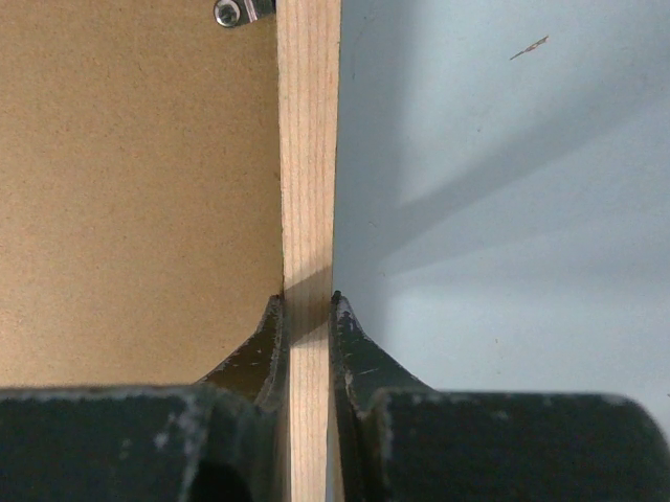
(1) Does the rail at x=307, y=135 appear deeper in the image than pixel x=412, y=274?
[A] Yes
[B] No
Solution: B
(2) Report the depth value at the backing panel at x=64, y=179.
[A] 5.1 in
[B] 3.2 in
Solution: A
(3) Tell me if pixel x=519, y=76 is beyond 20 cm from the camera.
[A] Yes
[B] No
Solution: B
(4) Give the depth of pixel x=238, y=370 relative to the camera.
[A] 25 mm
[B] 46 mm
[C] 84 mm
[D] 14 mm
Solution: C
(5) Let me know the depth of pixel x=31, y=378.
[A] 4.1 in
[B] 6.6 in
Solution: B
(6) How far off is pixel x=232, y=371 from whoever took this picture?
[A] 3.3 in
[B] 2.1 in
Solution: A
